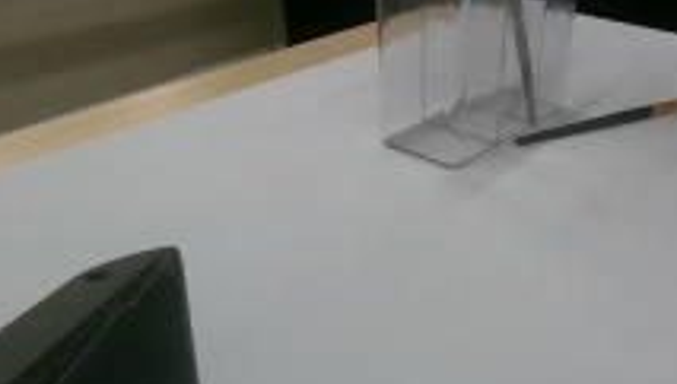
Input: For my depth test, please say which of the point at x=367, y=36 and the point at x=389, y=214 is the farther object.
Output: point at x=367, y=36
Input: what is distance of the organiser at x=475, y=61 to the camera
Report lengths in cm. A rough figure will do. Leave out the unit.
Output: 36
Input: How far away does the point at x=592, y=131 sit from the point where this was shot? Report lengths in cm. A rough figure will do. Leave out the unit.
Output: 42
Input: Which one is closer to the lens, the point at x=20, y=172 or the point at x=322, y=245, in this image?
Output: point at x=322, y=245
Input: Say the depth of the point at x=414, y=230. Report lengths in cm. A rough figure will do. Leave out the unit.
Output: 33
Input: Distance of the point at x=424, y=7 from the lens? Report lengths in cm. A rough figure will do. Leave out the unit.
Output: 36
